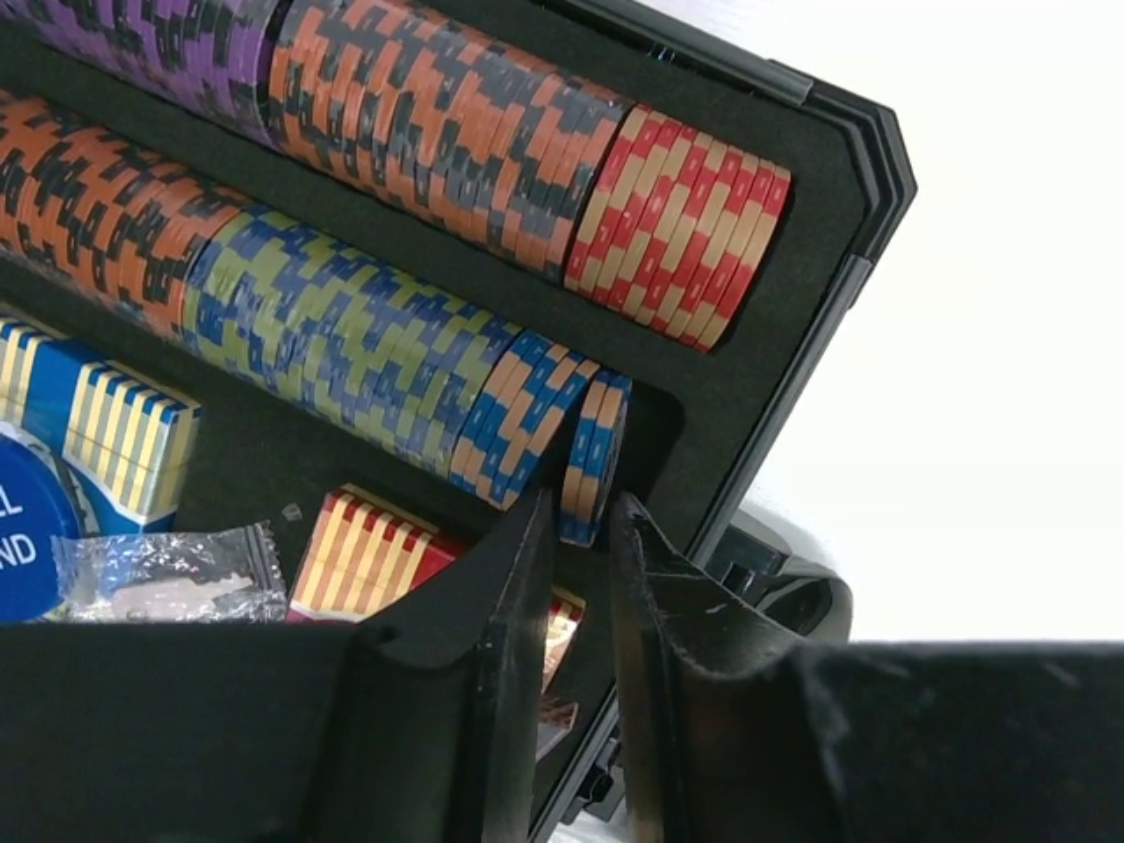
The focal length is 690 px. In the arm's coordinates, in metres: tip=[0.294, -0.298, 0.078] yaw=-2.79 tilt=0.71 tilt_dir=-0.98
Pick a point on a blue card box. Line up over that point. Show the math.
Blue card box: pixel (104, 448)
Spot straight below the gripper: (575, 510)
Error right in the image ≈ -0.115 m
Error up in the image ≈ 0.010 m
Image right, in the arm's axes = (cos(yaw), sin(yaw)) = (cos(-2.79), sin(-2.79)) = (-0.939, -0.344)
Image up, in the arm's axes = (-sin(yaw), cos(yaw)) = (0.344, -0.939)
Move = error right × image right + error up × image up = -0.115 × (-0.939, -0.344) + 0.010 × (0.344, -0.939) = (0.111, 0.030) m
Target = tip + move = (0.294, -0.298) + (0.111, 0.030) = (0.405, -0.268) m
Distance to move = √(0.111² + 0.030²) = 0.115 m
Lined up before the move (within 0.02 m)? 0.115 ≥ 0.02, so no
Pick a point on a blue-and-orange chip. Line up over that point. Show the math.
Blue-and-orange chip: pixel (598, 448)
Spot straight below the gripper: (575, 510)
Error right in the image ≈ 0.007 m
Error up in the image ≈ 0.016 m
Image right, in the arm's axes = (cos(yaw), sin(yaw)) = (cos(-2.79), sin(-2.79)) = (-0.939, -0.344)
Image up, in the arm's axes = (-sin(yaw), cos(yaw)) = (0.344, -0.939)
Move = error right × image right + error up × image up = 0.007 × (-0.939, -0.344) + 0.016 × (0.344, -0.939) = (-0.001, -0.017) m
Target = tip + move = (0.294, -0.298) + (-0.001, -0.017) = (0.293, -0.315) m
Distance to move = √((-0.001)² + (-0.017)²) = 0.017 m
Lined up before the move (within 0.02 m)? 0.017 < 0.02, so yes
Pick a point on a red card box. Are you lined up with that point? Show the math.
Red card box: pixel (362, 554)
Spot straight below the gripper: (575, 510)
Error right in the image ≈ -0.050 m
Error up in the image ≈ -0.012 m
Image right, in the arm's axes = (cos(yaw), sin(yaw)) = (cos(-2.79), sin(-2.79)) = (-0.939, -0.344)
Image up, in the arm's axes = (-sin(yaw), cos(yaw)) = (0.344, -0.939)
Move = error right × image right + error up × image up = -0.050 × (-0.939, -0.344) + (-0.012) × (0.344, -0.939) = (0.043, 0.028) m
Target = tip + move = (0.294, -0.298) + (0.043, 0.028) = (0.337, -0.270) m
Distance to move = √(0.043² + 0.028²) = 0.051 m
Lined up (within 0.02 m)? 0.051 ≥ 0.02, so no
